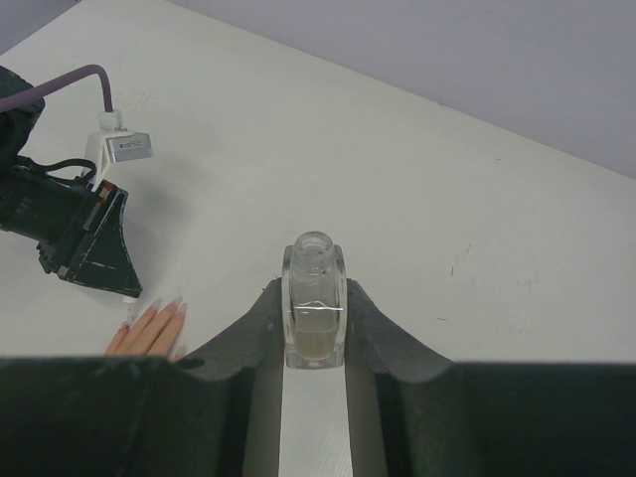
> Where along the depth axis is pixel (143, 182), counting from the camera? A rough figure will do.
54 cm
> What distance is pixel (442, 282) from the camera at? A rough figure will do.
49 cm
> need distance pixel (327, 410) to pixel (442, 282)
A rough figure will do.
21 cm
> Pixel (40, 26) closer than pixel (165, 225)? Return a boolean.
false
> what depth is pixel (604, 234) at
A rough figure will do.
53 cm
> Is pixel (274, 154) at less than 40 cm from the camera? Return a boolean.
false
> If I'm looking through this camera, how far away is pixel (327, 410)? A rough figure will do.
41 cm
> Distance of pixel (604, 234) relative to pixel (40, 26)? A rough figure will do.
106 cm
